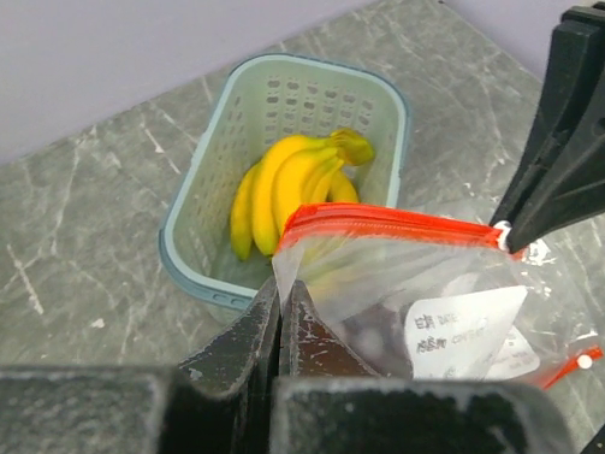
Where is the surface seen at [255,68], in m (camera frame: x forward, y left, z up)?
(0.515, 0.051, 0.173)

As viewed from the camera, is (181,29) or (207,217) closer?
(207,217)

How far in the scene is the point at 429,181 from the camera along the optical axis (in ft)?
2.21

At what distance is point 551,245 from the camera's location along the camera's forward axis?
0.64 metres

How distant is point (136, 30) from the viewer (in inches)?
23.96

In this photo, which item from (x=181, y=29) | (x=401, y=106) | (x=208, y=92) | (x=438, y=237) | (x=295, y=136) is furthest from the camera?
(x=208, y=92)

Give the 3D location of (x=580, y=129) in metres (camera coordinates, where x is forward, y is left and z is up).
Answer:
(0.245, -0.147, 0.051)

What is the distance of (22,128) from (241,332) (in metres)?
0.63

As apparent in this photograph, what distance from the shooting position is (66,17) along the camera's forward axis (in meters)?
0.54

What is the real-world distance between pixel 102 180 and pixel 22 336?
0.22 metres

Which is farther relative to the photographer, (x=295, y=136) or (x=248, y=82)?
(x=295, y=136)

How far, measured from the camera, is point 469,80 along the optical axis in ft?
2.59

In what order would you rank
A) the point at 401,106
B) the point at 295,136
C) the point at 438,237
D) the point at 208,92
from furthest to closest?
the point at 208,92, the point at 295,136, the point at 401,106, the point at 438,237

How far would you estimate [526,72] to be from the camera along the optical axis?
2.659 ft

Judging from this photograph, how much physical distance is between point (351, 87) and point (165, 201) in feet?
0.92

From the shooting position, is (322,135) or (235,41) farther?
(235,41)

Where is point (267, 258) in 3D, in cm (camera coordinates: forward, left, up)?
(57.9, 4.2, -3.8)

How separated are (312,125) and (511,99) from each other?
393mm

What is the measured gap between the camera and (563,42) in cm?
24.6

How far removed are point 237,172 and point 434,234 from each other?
383mm

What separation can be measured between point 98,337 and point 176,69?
40.0 centimetres

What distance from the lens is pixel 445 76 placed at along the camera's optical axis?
2.578 ft

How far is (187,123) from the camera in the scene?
68.6 centimetres
